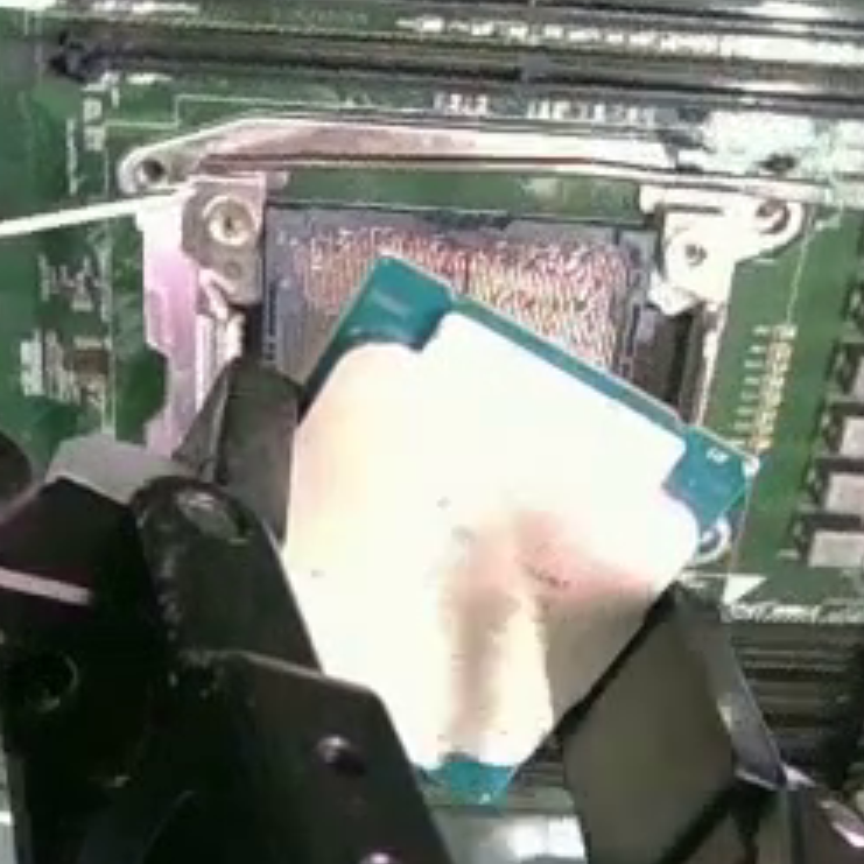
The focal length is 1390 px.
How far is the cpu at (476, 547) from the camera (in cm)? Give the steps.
True size: about 4.2 cm
Endpoints: (294, 434), (624, 638)
Size in the image = sqrt((624 - 294)^2 + (638 - 434)^2) = 388 px
Distance from the camera = focal length * true size / size in the image = 1390 * 4.2 / 388 = 15.0 cm
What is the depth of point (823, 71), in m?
0.199
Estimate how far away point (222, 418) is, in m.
0.133
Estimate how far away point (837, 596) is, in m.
0.248
